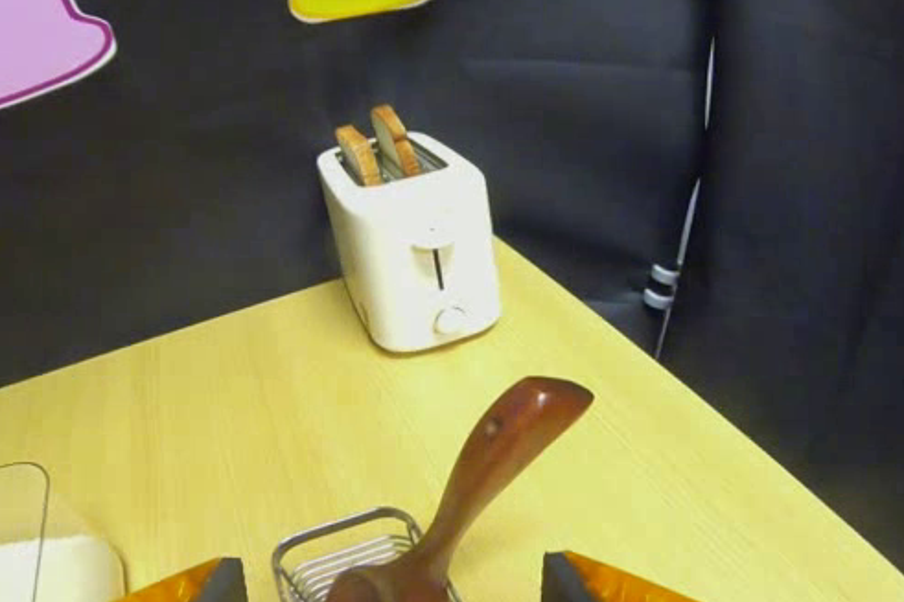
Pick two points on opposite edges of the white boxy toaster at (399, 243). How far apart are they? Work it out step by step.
Physical size ≈ 13.4 cm
Edge pixels: (339, 258), (491, 221)
Size in the image = √((491 - 339)² + (258 - 221)²) = 156 px
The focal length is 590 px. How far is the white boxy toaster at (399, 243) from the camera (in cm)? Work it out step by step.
Depth = focal length · physical size / size in the image = 590 · 13.4 / 156 = 50.7 cm
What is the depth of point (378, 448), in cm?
44.9
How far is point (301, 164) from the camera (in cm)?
58.9
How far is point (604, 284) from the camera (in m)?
0.755
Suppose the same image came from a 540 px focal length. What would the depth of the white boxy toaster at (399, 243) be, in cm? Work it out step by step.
Depth = focal length · physical size / size in the image = 540 · 13.4 / 156 = 46.4 cm
